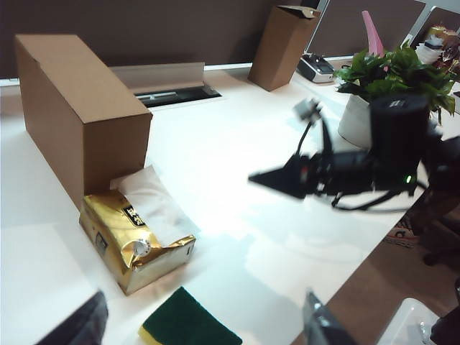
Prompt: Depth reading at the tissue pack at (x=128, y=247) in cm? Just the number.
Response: 40.5

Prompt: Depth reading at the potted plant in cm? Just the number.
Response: 87.2

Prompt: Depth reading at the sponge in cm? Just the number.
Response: 38.5

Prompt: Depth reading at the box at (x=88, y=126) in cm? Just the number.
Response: 38.4

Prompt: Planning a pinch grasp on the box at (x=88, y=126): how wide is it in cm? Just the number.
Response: 25.4

